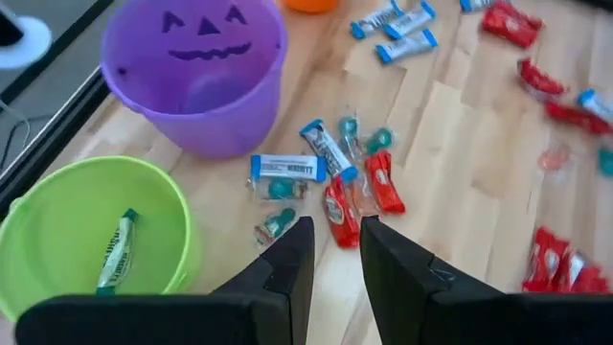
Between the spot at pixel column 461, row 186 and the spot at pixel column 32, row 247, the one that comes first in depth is the spot at pixel column 32, row 247.
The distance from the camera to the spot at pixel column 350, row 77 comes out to 17.9 inches.
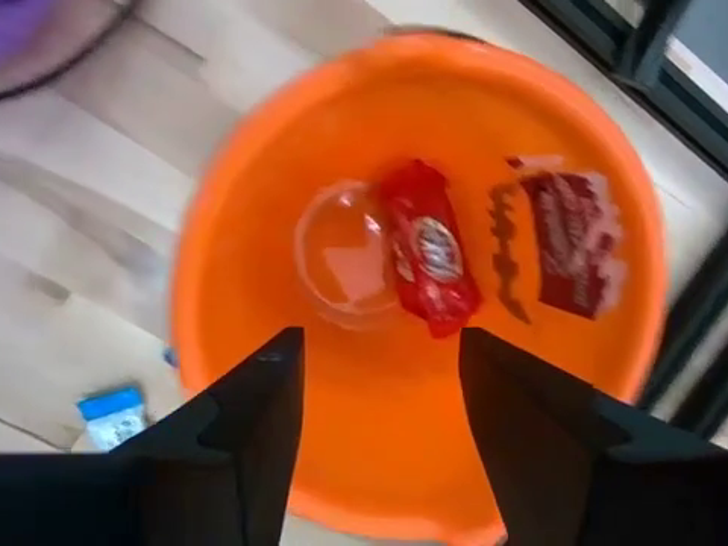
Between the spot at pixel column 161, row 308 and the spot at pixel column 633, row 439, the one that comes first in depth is the spot at pixel column 633, row 439.
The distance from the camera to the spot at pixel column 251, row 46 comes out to 10.1 inches.
